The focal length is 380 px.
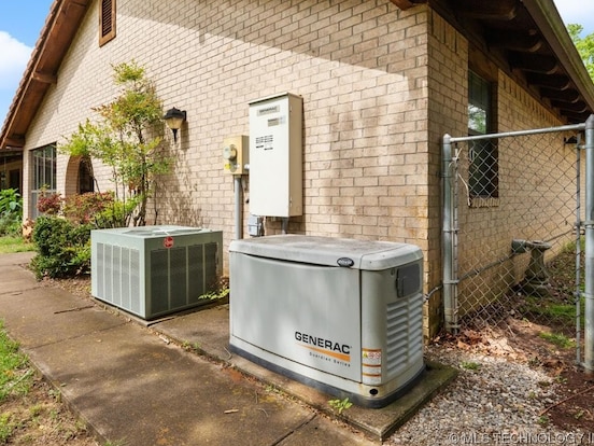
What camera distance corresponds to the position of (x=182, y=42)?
551 cm

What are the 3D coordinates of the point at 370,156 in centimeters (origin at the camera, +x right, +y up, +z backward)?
(67, 60, -340)

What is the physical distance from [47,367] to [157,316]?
1.12m

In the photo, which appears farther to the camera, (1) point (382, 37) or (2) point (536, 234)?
(2) point (536, 234)

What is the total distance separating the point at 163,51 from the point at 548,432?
21.1 feet

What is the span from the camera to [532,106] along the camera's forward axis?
5916 mm

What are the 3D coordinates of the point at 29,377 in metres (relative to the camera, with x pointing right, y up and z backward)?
(-1.89, -1.09, -2.69)

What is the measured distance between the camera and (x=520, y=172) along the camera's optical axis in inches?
208

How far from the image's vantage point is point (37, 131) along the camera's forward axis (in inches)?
408

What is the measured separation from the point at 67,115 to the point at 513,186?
930 cm

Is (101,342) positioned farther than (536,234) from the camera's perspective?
No

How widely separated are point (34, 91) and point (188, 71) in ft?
22.4

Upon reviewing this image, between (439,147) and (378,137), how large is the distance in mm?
529

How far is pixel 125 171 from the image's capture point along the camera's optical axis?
585cm

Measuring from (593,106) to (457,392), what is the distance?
6.67m

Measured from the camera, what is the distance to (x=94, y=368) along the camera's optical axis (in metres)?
2.76

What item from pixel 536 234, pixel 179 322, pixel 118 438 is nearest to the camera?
pixel 118 438

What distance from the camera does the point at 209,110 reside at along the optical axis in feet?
16.7

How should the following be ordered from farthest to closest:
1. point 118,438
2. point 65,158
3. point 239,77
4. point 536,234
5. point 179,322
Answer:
1. point 65,158
2. point 536,234
3. point 239,77
4. point 179,322
5. point 118,438

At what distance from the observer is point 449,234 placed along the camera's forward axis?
323 centimetres

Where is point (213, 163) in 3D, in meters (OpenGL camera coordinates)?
(-1.12, 0.81, -5.08)

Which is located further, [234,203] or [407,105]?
[234,203]

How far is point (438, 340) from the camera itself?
321cm
